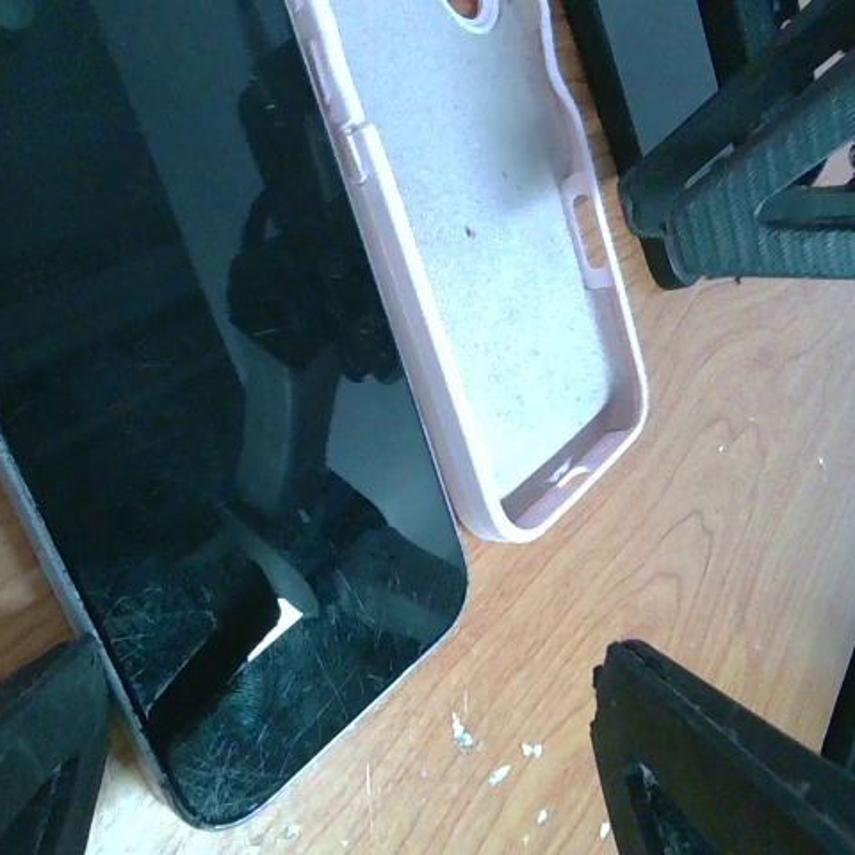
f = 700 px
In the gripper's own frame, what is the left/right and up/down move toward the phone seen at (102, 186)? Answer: Move the gripper 35 millimeters to the left and 62 millimeters up.
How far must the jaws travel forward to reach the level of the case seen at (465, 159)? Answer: Approximately 94 millimeters.
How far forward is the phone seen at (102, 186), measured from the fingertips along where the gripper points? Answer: The phone seen at (102, 186) is 30 millimeters ahead.
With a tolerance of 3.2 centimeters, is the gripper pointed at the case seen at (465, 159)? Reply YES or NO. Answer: NO
